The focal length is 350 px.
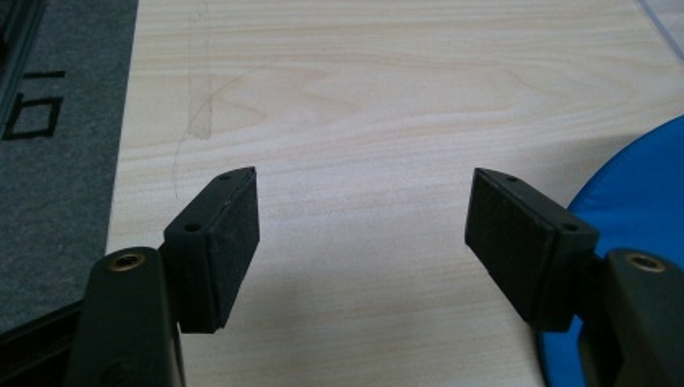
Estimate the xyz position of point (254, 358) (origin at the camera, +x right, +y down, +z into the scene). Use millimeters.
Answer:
(-30, 55, 117)

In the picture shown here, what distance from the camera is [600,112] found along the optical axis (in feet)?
0.559

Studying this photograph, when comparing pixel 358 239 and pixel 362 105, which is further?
pixel 362 105

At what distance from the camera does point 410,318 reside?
126 mm

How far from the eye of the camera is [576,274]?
0.239 ft

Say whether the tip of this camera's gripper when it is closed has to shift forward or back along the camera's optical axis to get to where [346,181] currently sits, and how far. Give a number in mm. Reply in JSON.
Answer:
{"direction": "forward", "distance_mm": 38}

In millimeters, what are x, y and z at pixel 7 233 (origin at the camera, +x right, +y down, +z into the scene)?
(-716, 84, 744)

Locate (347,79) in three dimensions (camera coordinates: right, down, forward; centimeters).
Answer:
(0.3, -5.4, 16.7)

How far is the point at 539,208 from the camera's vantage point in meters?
0.079

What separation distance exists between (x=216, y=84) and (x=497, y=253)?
13.7 centimetres

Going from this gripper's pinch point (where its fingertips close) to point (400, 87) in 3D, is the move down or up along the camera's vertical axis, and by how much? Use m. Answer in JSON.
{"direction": "up", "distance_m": 0.046}

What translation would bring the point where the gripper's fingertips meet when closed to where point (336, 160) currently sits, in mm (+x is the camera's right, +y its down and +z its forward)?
(-7, -10, 42)

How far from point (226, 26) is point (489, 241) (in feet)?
0.526

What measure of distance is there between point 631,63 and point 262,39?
19.5cm

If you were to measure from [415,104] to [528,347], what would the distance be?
110 mm

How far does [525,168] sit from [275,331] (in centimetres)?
12.4

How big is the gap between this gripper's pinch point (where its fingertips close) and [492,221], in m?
0.040

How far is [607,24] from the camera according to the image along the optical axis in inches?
7.73

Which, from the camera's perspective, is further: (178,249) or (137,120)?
(137,120)

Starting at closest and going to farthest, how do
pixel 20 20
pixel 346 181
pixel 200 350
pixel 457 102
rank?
pixel 200 350 → pixel 346 181 → pixel 457 102 → pixel 20 20

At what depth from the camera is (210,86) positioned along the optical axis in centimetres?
16.0

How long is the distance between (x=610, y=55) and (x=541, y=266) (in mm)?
176

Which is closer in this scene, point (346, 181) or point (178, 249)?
point (178, 249)

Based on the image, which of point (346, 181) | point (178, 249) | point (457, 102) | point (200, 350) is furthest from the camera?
point (457, 102)

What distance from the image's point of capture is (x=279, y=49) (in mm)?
172

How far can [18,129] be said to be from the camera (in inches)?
33.18

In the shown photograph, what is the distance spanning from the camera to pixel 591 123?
0.167m
